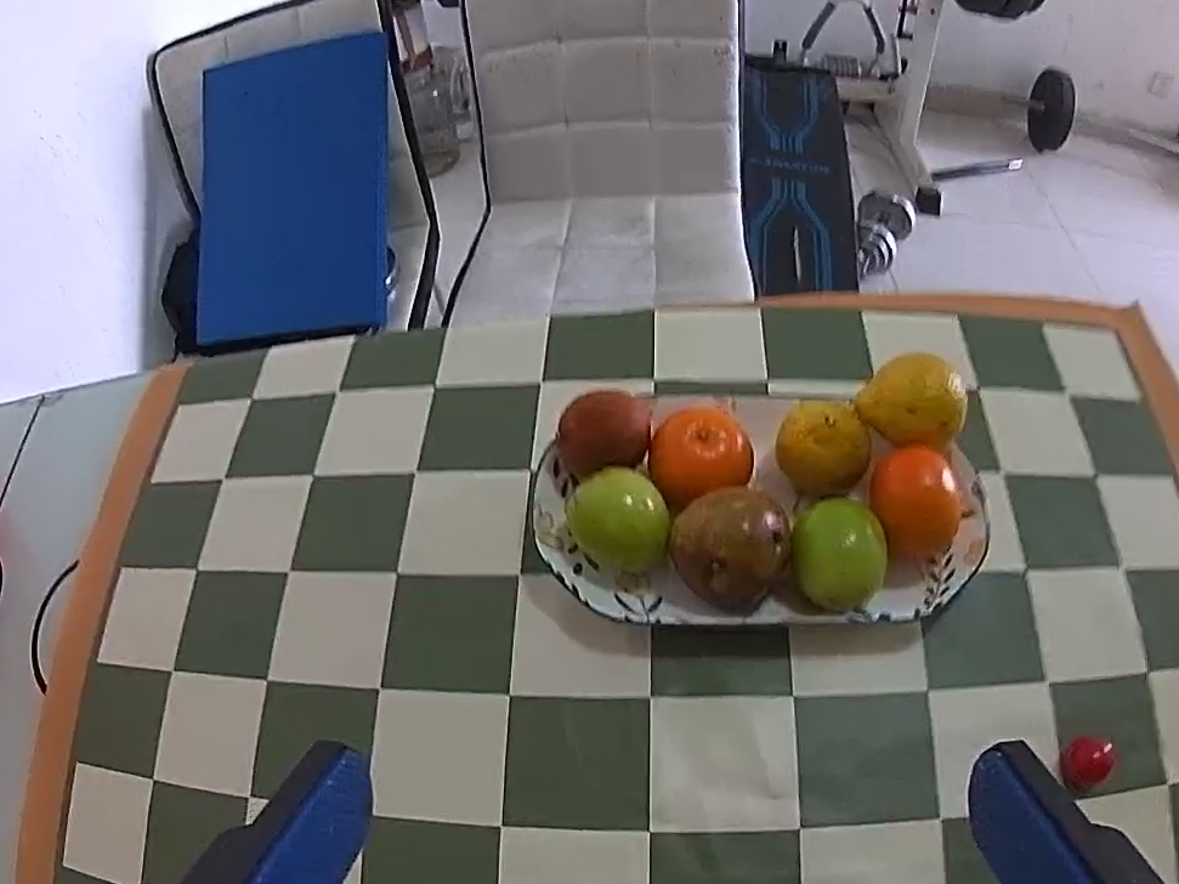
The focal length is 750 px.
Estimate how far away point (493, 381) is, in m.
0.516
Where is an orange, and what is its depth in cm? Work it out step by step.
Position in the image: (913, 487)
Edge pixels: (894, 449), (940, 552)
Apparent size = √((940 − 894)² + (552 − 449)²) = 113 px
Actual size ≈ 6.4 cm
Distance from the camera = focal length × actual size ÷ apparent size = 750 × 6.4 ÷ 113 = 42.5 cm
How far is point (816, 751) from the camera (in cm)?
38.8
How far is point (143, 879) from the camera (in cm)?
33.8
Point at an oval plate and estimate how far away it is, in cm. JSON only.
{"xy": [913, 590], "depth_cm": 41.8}
